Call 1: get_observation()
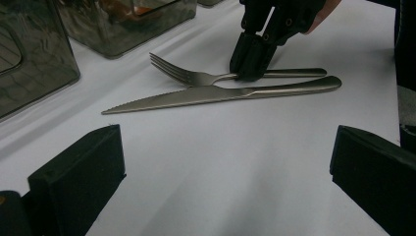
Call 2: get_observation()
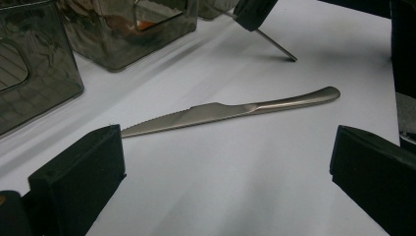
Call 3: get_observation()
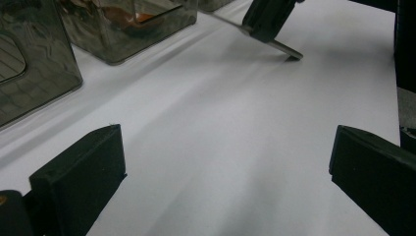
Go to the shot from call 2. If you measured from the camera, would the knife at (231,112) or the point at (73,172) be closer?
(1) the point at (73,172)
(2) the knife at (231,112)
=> (1)
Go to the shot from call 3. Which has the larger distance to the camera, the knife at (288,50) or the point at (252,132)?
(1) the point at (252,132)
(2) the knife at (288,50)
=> (2)
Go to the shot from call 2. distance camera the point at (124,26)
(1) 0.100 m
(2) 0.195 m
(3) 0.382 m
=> (2)
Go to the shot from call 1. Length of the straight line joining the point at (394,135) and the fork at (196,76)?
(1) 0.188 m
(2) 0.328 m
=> (1)
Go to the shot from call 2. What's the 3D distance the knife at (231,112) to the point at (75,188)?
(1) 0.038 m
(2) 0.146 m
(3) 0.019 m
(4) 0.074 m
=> (2)
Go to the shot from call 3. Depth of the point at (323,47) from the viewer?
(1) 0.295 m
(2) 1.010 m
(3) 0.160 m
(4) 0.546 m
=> (1)
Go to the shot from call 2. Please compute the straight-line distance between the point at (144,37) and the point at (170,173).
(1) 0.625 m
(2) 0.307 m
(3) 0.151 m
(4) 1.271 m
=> (3)
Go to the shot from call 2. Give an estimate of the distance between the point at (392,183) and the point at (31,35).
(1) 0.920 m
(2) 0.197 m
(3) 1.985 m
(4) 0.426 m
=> (2)
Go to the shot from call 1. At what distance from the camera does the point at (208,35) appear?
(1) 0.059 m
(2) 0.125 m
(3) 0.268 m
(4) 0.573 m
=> (3)
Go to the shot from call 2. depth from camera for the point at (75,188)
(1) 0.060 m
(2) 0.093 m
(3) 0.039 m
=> (1)
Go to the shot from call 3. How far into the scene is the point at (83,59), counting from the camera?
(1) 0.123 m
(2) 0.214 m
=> (2)
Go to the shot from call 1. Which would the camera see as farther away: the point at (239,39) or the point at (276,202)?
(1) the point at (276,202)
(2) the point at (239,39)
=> (2)
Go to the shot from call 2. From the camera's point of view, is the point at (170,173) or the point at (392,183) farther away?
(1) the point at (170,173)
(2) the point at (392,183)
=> (1)
